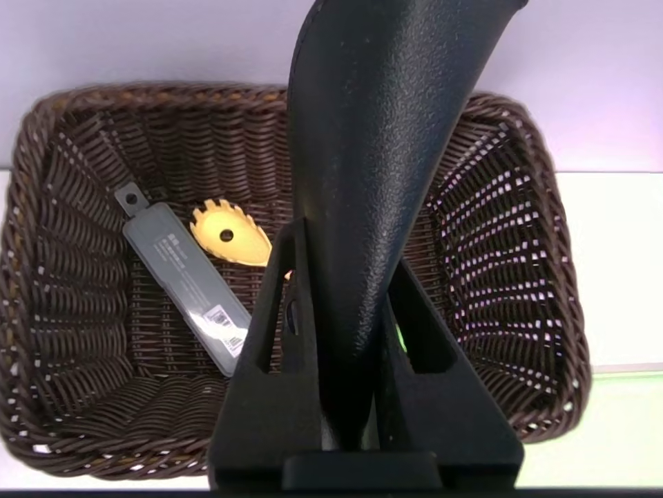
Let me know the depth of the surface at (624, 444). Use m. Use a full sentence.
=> The surface at (624, 444) has a depth from the camera of 0.337 metres.
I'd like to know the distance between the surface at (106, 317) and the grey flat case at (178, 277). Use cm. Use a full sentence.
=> The Euclidean distance from the surface at (106, 317) to the grey flat case at (178, 277) measures 5.1 centimetres.
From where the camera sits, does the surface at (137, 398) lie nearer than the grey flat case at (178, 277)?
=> Yes.
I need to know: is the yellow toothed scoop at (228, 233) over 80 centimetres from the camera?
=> No.
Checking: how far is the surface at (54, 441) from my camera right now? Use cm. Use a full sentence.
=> The distance between the lens and the surface at (54, 441) is 19.3 centimetres.
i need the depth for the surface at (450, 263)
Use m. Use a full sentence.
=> The surface at (450, 263) lies at roughly 0.336 metres from the camera.
